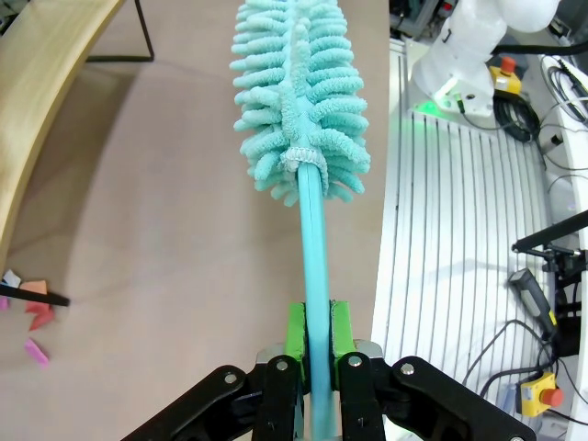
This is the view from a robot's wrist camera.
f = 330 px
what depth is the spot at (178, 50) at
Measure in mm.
483 mm
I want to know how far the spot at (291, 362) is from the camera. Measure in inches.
4.1 in
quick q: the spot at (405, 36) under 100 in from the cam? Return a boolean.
True
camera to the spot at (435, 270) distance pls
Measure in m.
0.578 m
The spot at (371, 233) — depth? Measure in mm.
434 mm
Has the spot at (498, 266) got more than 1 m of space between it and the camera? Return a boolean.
False
